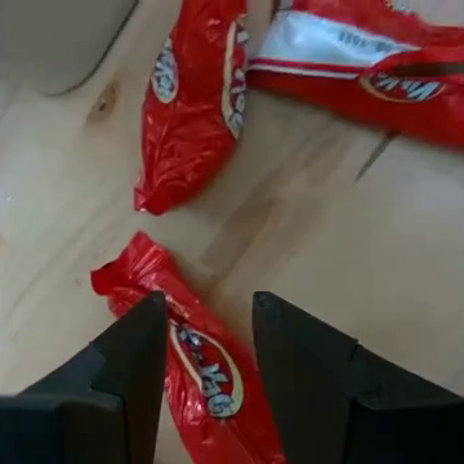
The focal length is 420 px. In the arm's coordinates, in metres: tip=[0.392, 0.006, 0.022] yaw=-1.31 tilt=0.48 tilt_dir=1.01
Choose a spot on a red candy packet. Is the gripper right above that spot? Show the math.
Red candy packet: at (195, 355)
Going straight down, the gripper lands at: (232, 294)
Gap right in the picture: about -0.009 m
Gap up in the picture: about -0.016 m
Picture right, in the arm's axes = (cos(yaw), sin(yaw)) = (cos(-1.31), sin(-1.31)) = (0.258, -0.966)
Picture up, in the arm's axes = (-sin(yaw), cos(yaw)) = (0.966, 0.258)
Move = gap right * picture right + gap up * picture up = -0.009 * (0.258, -0.966) + (-0.016) * (0.966, 0.258) = (-0.018, 0.005) m
Goal = tip + move = (0.392, 0.006) + (-0.018, 0.005) = (0.374, 0.011) m
Length of the move = sqrt((-0.018)^2 + 0.005^2) = 0.019 m
Lined up (within 0.02 m)? 0.019 < 0.02, so yes
